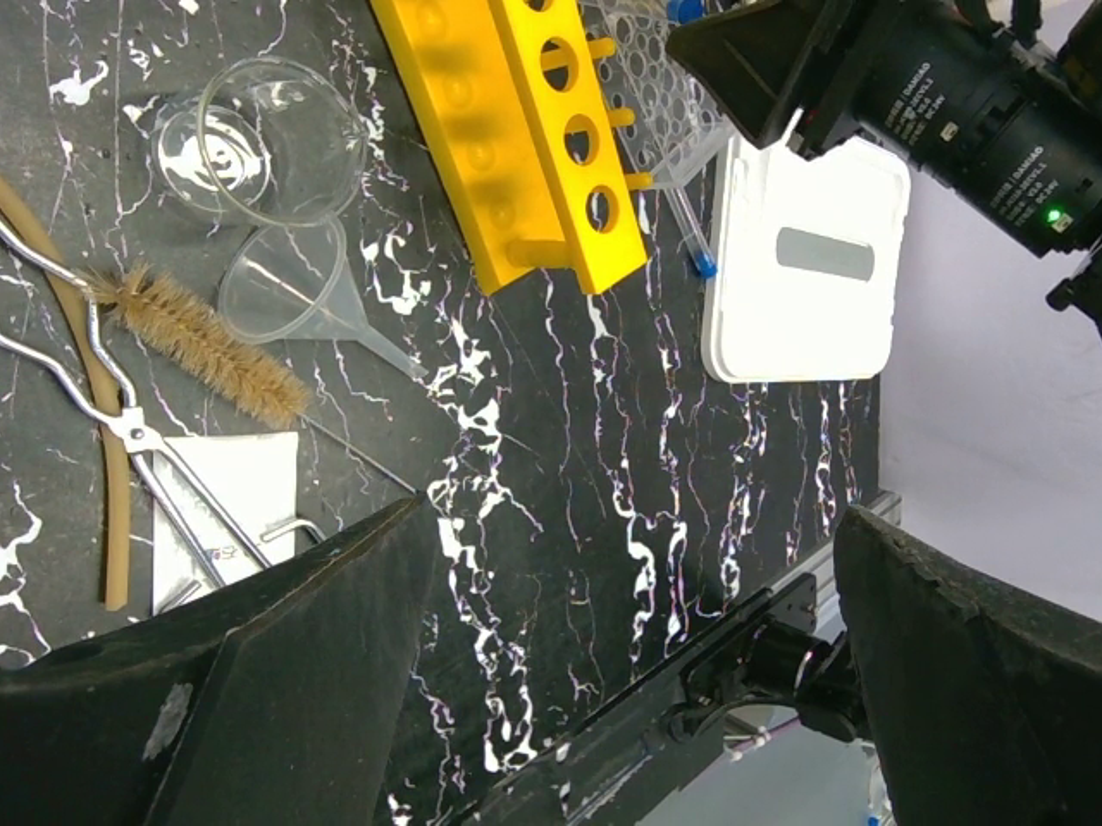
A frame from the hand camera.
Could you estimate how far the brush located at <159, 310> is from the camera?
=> 11.1 inches
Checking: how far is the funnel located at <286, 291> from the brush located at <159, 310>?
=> 2.2 inches
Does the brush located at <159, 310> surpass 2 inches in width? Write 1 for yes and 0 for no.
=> 0
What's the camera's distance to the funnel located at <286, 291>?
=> 12.9 inches
